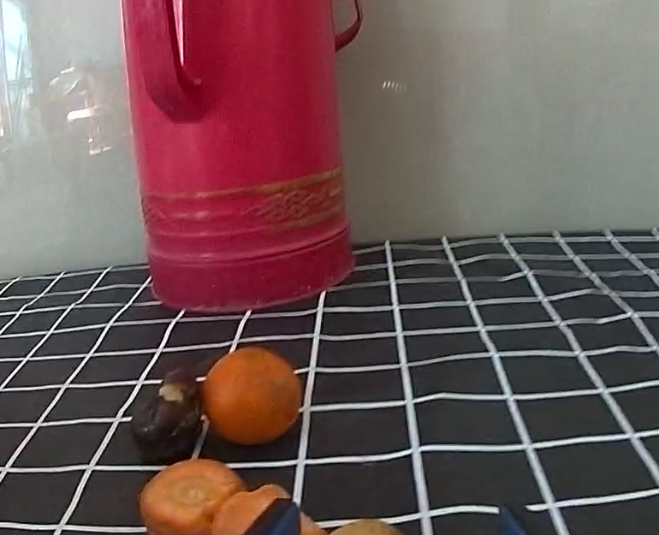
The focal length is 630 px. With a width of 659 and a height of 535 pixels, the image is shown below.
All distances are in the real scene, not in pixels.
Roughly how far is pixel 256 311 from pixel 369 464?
178 mm

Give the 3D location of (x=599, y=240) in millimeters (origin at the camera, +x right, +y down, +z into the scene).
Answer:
(218, -27, 486)

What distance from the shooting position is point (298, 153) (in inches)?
15.56

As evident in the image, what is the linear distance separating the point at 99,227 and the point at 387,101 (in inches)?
10.56

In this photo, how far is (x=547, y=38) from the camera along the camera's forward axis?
0.485 metres

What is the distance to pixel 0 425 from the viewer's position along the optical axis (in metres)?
0.290

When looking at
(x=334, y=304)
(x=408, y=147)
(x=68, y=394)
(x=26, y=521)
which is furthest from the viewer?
(x=408, y=147)

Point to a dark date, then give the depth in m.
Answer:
(169, 416), 0.246 m

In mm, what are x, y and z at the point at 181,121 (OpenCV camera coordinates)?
(-90, -89, 374)

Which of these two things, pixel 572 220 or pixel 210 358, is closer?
pixel 210 358

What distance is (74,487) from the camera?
23.6 centimetres

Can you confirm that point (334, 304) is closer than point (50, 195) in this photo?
Yes

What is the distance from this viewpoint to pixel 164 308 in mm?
419

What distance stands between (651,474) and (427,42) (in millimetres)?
386

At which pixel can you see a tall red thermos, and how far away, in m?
[238, 48], 0.359 m

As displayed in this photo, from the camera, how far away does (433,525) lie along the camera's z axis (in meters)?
0.200

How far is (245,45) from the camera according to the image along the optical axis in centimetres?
36.0

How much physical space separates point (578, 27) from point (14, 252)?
1.756ft

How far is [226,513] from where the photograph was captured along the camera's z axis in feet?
0.602
